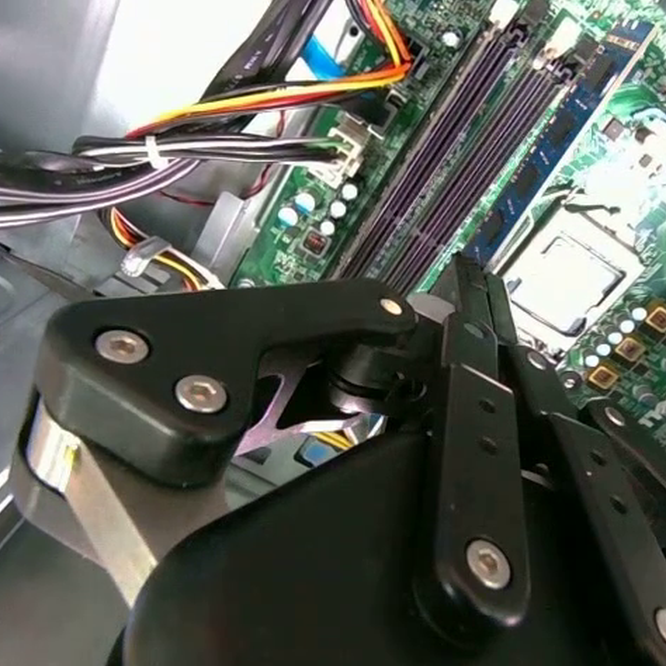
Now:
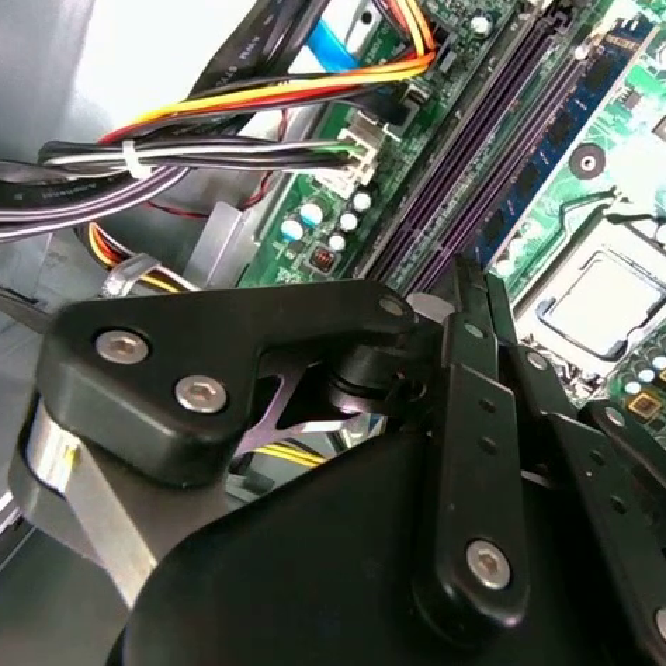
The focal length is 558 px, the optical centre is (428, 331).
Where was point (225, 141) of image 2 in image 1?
[231, 137]
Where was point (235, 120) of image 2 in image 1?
[239, 119]
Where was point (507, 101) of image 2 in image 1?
[476, 105]
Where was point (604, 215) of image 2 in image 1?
[563, 205]
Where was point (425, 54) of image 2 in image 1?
[401, 64]
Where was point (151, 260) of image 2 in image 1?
[162, 243]
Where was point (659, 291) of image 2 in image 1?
[613, 273]
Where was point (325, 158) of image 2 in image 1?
[316, 152]
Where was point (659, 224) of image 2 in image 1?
[611, 213]
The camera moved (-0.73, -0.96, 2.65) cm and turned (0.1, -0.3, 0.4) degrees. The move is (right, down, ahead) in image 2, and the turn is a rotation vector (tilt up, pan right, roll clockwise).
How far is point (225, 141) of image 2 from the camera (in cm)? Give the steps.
Same point in image 1: (231, 137)
Lens distortion: small
Without the rotation = (231, 137) rotated by (-0.1, 0.3, -0.4) degrees = (233, 140)
Disparity in x = 233 − 225 = 8 px, too small to triangulate
Depth ≈ 14.1 cm
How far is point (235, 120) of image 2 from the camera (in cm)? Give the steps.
Same point in image 1: (239, 119)
Lens distortion: small
Without the rotation = (239, 119) rotated by (-0.1, 0.3, -0.4) degrees = (241, 122)
Disparity in x = 241 − 235 = 6 px, too small to triangulate
Depth ≈ 14.2 cm
